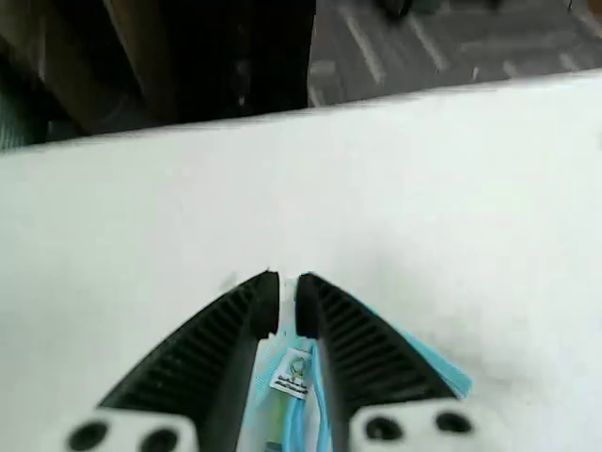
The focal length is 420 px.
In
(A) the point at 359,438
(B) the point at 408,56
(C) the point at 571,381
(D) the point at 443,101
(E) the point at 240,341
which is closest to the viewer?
(A) the point at 359,438

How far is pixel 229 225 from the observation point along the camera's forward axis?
1.357 ft

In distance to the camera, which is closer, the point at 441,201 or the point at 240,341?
the point at 240,341

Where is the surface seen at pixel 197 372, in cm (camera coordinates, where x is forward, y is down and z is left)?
(9.2, 3.2, 2.2)

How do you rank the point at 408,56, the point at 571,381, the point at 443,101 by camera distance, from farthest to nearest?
the point at 408,56 > the point at 443,101 > the point at 571,381

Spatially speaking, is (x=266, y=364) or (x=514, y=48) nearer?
(x=266, y=364)

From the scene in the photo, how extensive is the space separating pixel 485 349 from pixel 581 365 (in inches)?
2.98

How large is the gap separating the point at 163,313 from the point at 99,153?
0.205m

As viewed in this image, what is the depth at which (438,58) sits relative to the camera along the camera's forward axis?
68.08 inches

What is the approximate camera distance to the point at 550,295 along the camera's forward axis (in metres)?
0.373

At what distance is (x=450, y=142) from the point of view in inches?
18.49

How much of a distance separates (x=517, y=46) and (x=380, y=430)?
2071 mm

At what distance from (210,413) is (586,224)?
44.3cm

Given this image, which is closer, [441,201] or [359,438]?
[359,438]

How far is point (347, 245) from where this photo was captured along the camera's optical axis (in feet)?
1.316

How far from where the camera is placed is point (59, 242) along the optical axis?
0.404m

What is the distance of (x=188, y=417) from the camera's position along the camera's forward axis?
80 millimetres

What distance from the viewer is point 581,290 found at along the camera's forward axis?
0.375 meters

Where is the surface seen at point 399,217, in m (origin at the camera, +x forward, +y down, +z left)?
(0.418, -0.007, -0.097)

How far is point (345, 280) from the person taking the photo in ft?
1.255

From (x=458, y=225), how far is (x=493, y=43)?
1.694 metres

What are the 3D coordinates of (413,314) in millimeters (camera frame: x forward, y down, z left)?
(365, 77, -96)

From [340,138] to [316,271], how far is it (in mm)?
166
